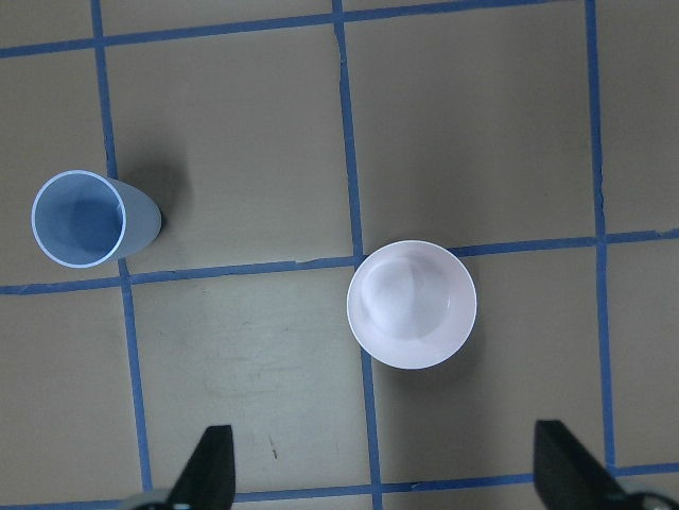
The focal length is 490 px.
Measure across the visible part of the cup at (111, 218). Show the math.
Physical span ≈ 11.0 cm
Edges: (32, 218), (160, 218)
Apparent span = 160 - 32 = 128 px
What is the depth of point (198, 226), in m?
0.500
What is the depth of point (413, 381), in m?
0.505
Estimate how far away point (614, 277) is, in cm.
49.1
